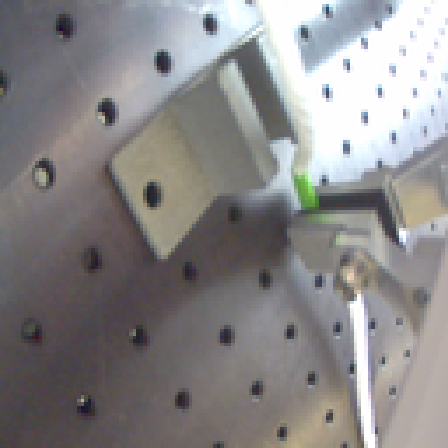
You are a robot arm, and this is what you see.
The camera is 11 cm above the table.
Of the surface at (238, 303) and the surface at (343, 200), the surface at (343, 200) is higher.
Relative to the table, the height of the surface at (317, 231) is 3 cm.
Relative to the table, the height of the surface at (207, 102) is 2 cm.
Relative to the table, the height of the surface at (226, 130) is 2 cm.
